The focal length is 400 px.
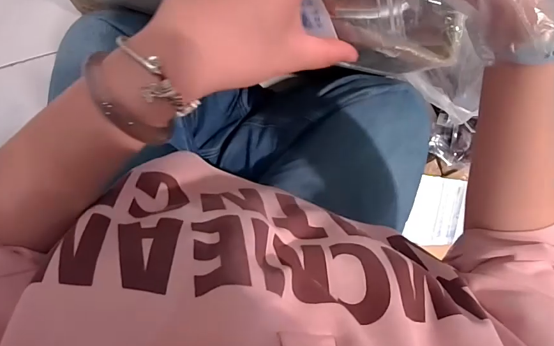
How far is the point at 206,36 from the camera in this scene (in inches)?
7.08

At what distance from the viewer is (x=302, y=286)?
0.679ft

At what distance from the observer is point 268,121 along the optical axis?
0.561 meters

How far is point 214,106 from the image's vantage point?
1.753 feet

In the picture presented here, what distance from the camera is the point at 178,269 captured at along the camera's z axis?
0.615ft

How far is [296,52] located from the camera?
0.686 ft

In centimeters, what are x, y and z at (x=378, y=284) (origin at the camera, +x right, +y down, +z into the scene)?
(6.0, 6.7, 22.2)

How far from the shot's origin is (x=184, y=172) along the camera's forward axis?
13.20 inches

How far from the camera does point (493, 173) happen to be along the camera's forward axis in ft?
0.840

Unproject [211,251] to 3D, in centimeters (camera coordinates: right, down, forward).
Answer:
(-3.5, 4.2, 20.4)

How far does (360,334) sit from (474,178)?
0.544 ft

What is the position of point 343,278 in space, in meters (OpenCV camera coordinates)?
(0.039, 0.063, 0.226)

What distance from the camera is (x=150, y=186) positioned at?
0.281m
